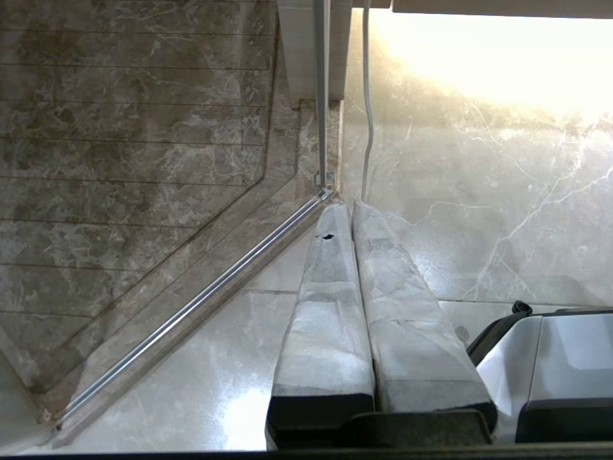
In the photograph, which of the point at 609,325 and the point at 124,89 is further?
the point at 124,89

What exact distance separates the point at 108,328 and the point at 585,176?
2.799ft

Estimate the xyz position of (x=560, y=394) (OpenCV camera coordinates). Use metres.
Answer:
(0.255, 0.166, 0.409)

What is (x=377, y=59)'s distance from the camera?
790mm

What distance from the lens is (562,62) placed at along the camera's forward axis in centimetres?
78.3

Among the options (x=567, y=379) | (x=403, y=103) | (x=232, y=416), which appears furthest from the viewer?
(x=403, y=103)

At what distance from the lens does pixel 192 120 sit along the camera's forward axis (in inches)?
29.84

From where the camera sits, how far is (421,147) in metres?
0.75

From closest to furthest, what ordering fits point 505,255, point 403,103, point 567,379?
point 567,379 < point 505,255 < point 403,103

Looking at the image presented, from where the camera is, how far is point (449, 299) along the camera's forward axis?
68.0 cm

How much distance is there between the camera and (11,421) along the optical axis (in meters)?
0.57

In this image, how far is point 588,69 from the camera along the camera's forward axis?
780mm

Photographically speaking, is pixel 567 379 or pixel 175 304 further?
pixel 175 304

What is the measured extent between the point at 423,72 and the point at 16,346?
0.84 meters

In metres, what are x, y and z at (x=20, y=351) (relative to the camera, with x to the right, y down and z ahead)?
(-0.451, 0.191, 0.653)

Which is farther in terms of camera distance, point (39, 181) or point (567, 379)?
point (39, 181)

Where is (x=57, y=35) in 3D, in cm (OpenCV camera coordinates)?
(-49.0, -38.2, 82.1)

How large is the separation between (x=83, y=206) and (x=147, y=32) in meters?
0.37

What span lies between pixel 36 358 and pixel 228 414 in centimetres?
31.6

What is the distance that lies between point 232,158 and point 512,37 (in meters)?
0.59

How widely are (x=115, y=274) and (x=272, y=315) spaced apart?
26.6cm

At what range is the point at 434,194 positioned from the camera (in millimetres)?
725

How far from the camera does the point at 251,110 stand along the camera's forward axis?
2.496 ft
